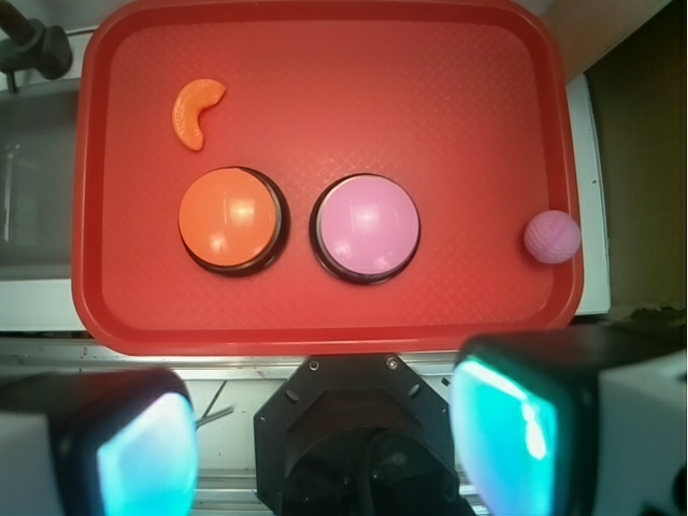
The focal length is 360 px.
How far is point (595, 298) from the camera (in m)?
0.30
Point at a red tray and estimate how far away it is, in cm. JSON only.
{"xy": [324, 324], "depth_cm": 29.1}
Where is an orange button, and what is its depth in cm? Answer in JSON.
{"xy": [228, 220], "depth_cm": 25.8}
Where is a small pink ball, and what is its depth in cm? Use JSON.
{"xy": [550, 238], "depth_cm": 26.2}
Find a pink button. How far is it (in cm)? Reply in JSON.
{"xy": [366, 228], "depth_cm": 26.1}
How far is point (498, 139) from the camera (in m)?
0.30
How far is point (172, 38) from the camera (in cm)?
30.0
